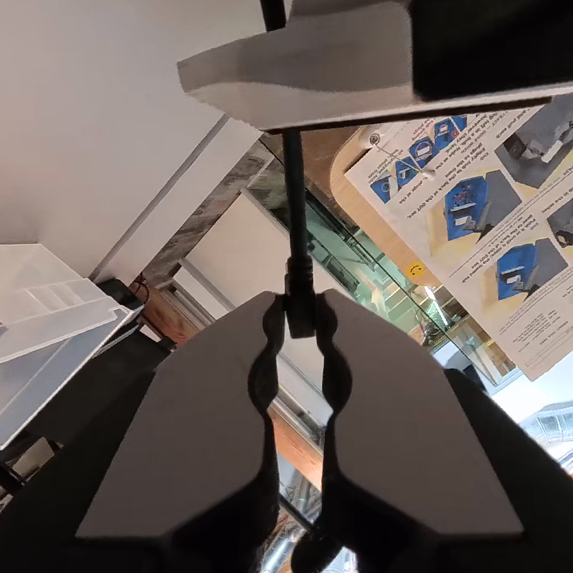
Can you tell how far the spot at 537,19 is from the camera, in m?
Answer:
0.067
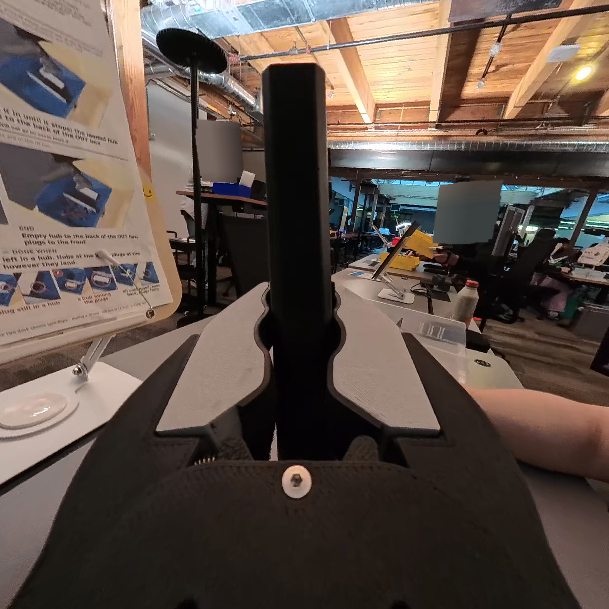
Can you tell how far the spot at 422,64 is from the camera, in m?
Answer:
3.923
